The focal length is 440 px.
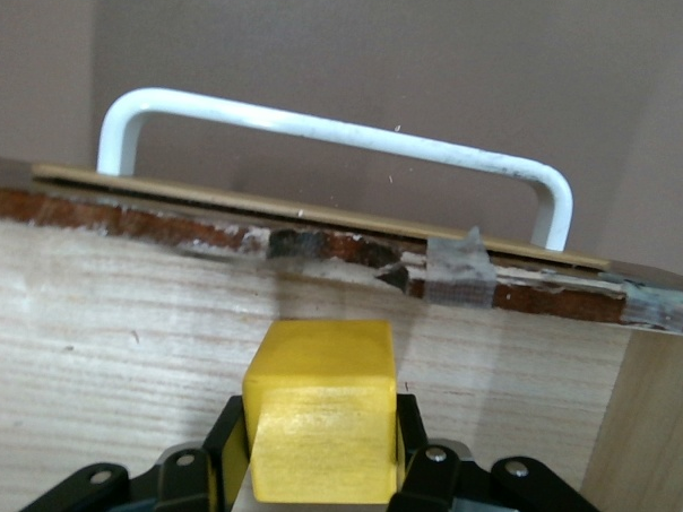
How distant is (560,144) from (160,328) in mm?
271

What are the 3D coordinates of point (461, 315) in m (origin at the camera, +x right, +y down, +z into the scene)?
(0.054, 0.027, 0.195)

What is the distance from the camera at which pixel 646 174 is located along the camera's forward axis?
0.301m

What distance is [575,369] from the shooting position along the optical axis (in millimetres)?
206

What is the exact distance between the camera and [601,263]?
153 millimetres

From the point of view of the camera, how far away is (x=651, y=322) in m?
0.126

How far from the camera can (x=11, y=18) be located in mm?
256

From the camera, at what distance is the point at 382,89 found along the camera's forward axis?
10.91 inches

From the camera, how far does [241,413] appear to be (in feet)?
0.475

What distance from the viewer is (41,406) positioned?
0.194 metres

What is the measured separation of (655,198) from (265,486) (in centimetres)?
32.0

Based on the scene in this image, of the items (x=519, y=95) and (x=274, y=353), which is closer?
(x=274, y=353)

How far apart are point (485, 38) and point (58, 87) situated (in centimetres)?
26.5

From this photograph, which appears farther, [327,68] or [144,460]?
[327,68]

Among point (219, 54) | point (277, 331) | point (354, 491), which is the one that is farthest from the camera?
point (219, 54)

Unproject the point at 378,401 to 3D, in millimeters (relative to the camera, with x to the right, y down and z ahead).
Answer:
(12, 47, 140)

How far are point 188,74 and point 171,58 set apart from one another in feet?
0.042
